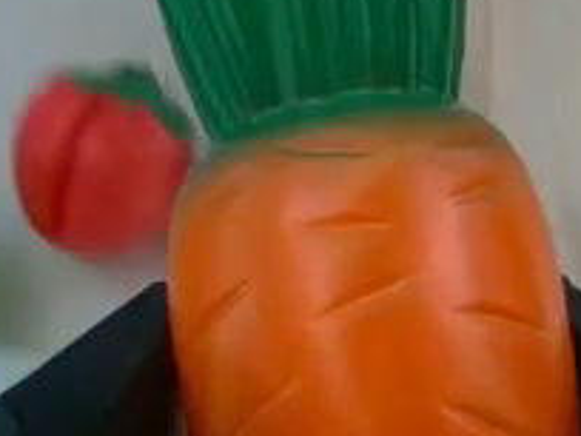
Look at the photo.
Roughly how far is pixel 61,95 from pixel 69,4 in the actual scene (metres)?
roughly 0.088 m
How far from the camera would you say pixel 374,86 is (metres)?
roughly 0.091 m
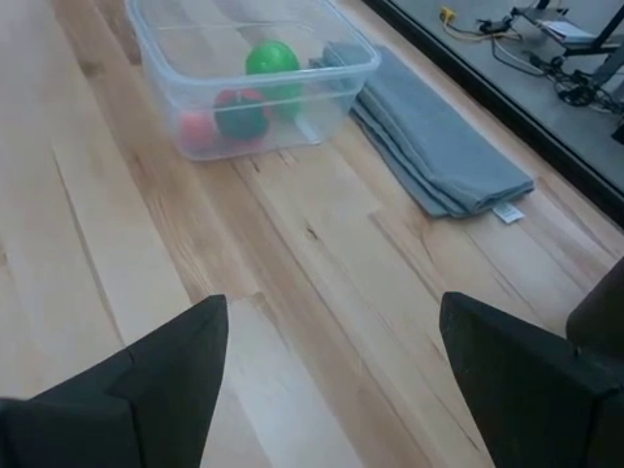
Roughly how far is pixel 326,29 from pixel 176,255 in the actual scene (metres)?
roughly 0.242 m
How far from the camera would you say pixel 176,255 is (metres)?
roughly 0.275 m
